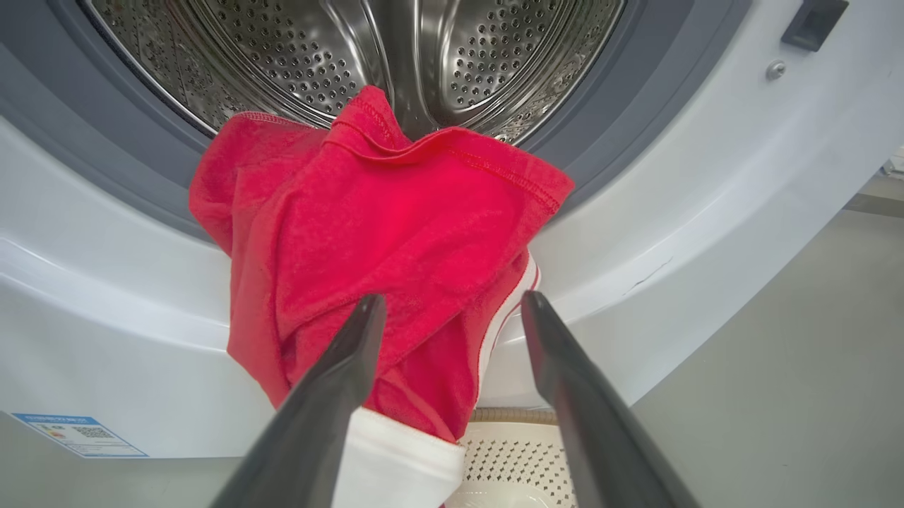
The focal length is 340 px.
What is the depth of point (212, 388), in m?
0.295
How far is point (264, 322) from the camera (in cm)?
16.3
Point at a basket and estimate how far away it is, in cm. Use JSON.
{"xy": [522, 459], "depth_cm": 37.4}
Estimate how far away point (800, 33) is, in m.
0.142
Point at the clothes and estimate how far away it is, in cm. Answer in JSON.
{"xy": [395, 233], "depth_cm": 18.0}
